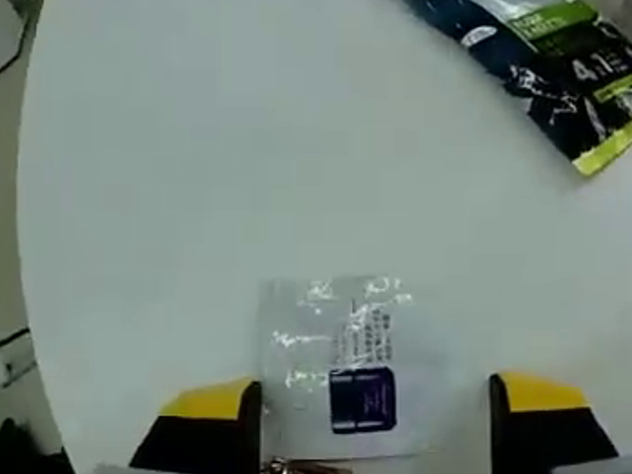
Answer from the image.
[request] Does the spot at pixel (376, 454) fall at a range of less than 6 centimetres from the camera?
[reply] no
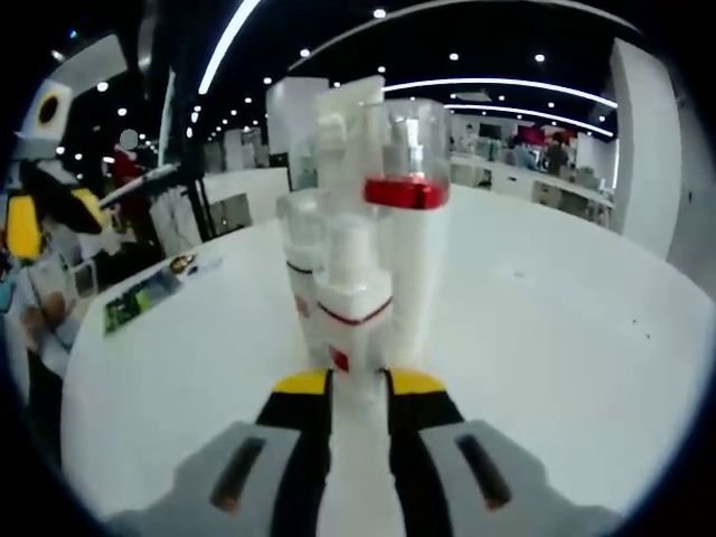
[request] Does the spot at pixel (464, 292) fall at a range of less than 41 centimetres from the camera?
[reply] yes
